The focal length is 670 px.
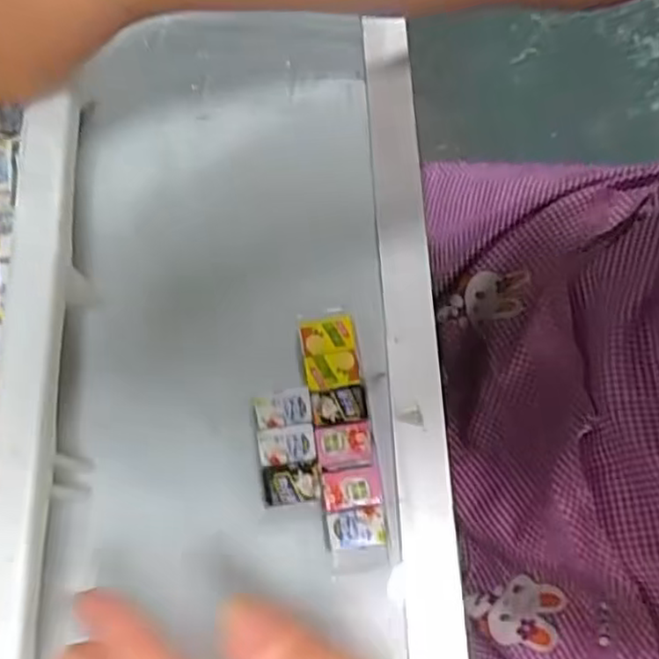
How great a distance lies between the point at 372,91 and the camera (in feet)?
1.204

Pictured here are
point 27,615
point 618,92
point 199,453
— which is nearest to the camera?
point 27,615

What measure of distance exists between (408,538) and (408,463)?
0.034 m

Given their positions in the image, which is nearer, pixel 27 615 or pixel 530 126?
pixel 27 615

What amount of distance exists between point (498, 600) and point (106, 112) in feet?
1.135

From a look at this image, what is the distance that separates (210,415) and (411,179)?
161 millimetres

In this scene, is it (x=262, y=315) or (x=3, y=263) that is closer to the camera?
(x=3, y=263)

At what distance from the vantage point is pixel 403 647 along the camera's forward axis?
28.8 centimetres

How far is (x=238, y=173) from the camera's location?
350mm

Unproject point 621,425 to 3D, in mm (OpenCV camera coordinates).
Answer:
(137, 45, 313)

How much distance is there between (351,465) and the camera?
0.302 meters

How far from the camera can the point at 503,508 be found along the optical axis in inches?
14.15

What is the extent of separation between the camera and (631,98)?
1.120 metres

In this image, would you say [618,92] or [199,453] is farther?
[618,92]

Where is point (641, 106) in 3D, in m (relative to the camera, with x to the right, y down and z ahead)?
(0.524, -0.375, 1.127)

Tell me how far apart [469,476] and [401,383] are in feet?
0.365

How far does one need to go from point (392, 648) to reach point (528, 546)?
3.82 inches

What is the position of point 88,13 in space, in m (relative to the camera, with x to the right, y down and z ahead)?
(-0.092, -0.121, 0.257)

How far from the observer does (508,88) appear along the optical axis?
3.587 ft

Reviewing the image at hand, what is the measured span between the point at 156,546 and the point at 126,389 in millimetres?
74

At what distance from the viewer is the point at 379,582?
0.978ft

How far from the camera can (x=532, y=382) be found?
14.04 inches

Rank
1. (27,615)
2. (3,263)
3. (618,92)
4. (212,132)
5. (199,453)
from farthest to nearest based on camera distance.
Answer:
(618,92) > (212,132) > (199,453) > (3,263) > (27,615)
